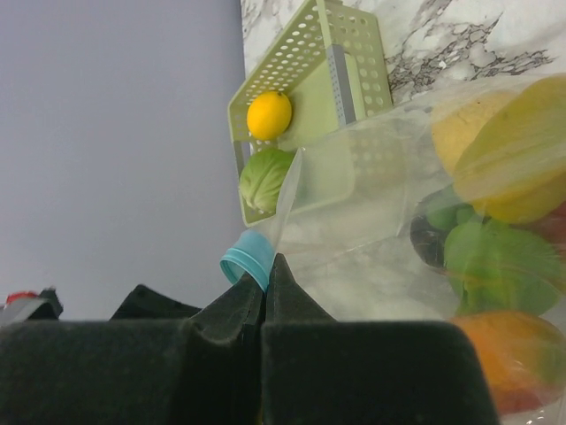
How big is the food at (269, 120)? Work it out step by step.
Actual size ≈ 7.3 cm
Edges: (269, 91), (269, 139)
Size in the image = 139 - 91 = 48 px
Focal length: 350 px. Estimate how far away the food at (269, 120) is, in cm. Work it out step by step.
Distance = focal length · actual size / size in the image = 350 · 7.3 / 48 = 53.2 cm
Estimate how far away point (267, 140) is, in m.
0.567
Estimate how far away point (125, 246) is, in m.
0.672
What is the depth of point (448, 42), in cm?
30.9
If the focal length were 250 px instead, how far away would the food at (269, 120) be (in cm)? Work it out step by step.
Distance = focal length · actual size / size in the image = 250 · 7.3 / 48 = 38.0 cm
